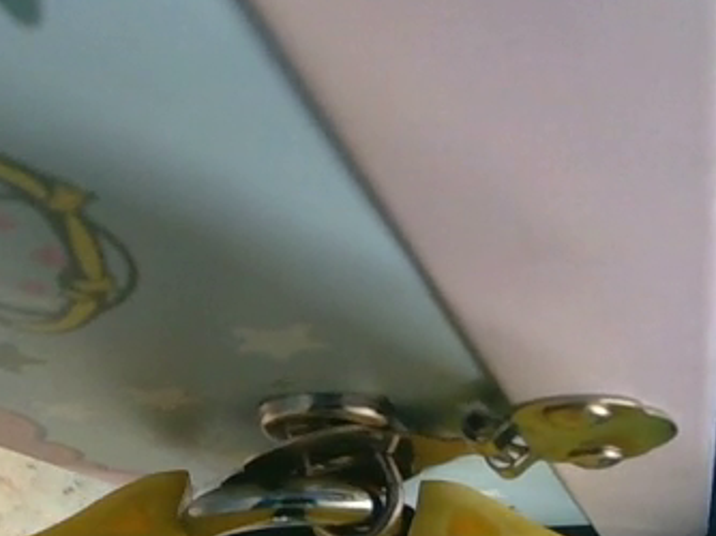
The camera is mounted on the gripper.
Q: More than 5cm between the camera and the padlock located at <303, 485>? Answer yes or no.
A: yes
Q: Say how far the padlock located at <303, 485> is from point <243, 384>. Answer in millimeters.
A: about 11mm
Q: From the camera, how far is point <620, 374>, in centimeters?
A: about 7.5cm
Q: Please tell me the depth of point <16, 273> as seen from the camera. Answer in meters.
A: about 0.060m
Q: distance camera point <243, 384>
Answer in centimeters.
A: about 7.8cm
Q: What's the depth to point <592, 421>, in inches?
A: about 3.3in
